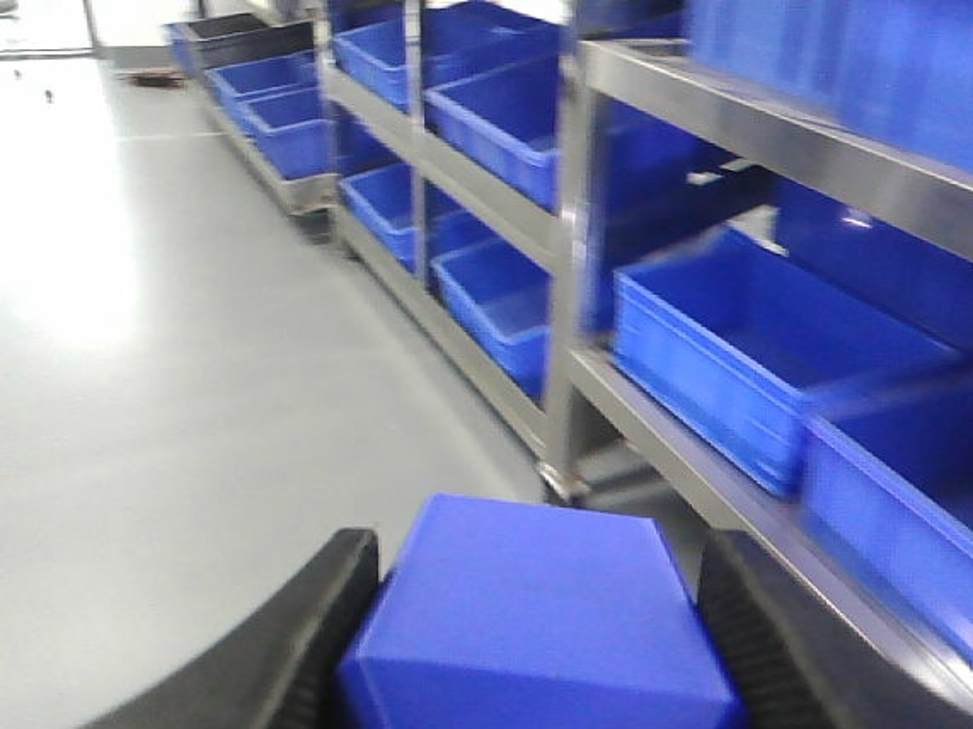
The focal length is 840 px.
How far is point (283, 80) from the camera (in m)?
3.285
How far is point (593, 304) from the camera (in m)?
1.437
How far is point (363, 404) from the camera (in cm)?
195.5
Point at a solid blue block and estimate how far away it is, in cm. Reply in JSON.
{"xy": [532, 671], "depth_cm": 9.5}
